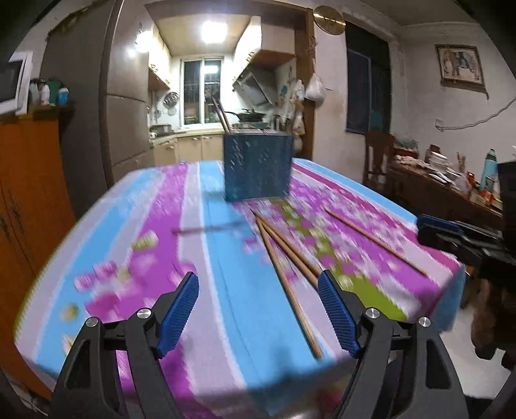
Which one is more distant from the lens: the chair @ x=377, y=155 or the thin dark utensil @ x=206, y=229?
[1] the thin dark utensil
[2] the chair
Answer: 2
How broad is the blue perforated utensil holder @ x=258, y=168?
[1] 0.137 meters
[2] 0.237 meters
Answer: 1
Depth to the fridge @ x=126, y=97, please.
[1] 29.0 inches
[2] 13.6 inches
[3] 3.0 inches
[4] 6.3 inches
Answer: 1
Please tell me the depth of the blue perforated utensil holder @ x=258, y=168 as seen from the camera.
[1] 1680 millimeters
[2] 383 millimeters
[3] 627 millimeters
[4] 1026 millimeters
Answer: 2
